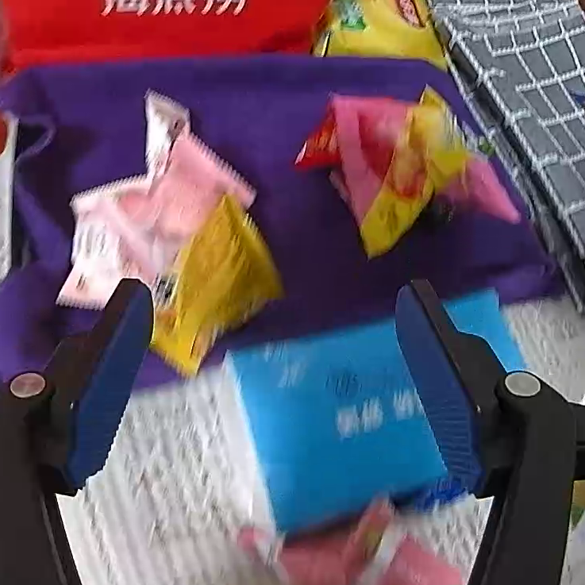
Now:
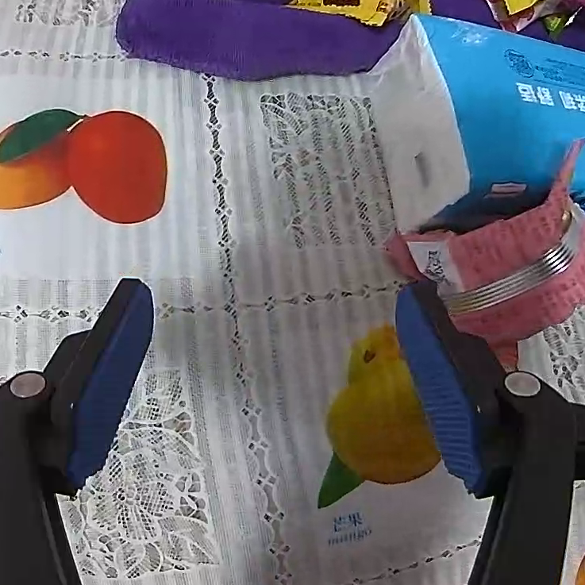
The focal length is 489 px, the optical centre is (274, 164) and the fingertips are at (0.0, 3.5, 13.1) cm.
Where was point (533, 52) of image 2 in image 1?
[363, 356]
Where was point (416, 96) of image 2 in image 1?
[239, 442]
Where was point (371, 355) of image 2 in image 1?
out of view
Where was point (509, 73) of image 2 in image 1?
[330, 404]
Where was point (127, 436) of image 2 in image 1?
out of view
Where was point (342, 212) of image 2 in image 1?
[196, 512]
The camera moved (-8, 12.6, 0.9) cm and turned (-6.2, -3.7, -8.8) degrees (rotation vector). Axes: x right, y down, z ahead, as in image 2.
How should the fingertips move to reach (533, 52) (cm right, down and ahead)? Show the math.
Match in image 1: (363, 356)
Lens distortion: too large to triangulate
Depth ≈ 20.5 cm
Right of the camera ≈ 12.3 cm
Down from the camera ≈ -5.3 cm
Offset = (right, down, depth) - fingertips = (12.3, -5.3, 20.5) - (0.0, 3.5, 13.1) = (12.3, -8.8, 7.4) cm
Would the fingertips close on that exact spot? no
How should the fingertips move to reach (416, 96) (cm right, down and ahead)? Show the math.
Match in image 1: (239, 442)
Lens distortion: too large to triangulate
Depth ≈ 20.1 cm
Right of the camera ≈ 6.1 cm
Down from the camera ≈ -2.9 cm
Offset = (right, down, depth) - fingertips = (6.1, -2.9, 20.1) - (0.0, 3.5, 13.1) = (6.1, -6.4, 7.0) cm
Would the fingertips close on that exact spot? no
